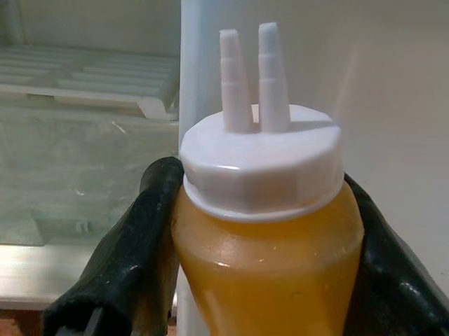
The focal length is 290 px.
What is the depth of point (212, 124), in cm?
6.9
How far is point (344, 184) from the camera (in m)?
0.066
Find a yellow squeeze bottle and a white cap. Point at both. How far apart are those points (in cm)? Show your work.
Yellow squeeze bottle: at (267, 229), depth ≈ 5.7 cm
White cap: at (262, 162), depth ≈ 5.3 cm
Offset across the image ≈ 1.3 cm
Depth offset = 5.7 - 5.3 = 0.4 cm
Total distance = √(offset across the image² + depth offset²) = √(1.3² + 0.4²) = 1.4 cm
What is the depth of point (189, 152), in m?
0.061
